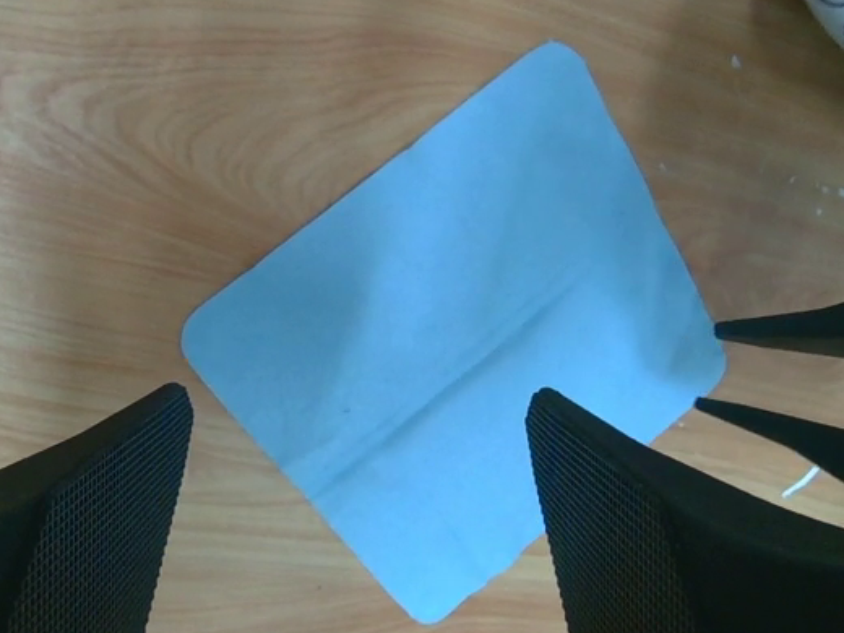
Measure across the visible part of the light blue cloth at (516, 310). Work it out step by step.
True span ≈ 14.0 cm
Edge pixels: (295, 483), (653, 205)
Span in the image = sqrt((653 - 295)^2 + (483 - 205)^2) = 453 px
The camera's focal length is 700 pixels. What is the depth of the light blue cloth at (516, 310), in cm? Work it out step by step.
Distance from the camera = focal length * true span / span in the image = 700 * 14.0 / 453 = 21.6 cm
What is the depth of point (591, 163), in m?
0.21
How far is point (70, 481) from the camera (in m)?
0.09
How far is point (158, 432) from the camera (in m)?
0.13
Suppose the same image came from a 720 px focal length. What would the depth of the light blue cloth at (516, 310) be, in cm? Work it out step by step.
Distance from the camera = focal length * true span / span in the image = 720 * 14.0 / 453 = 22.3 cm
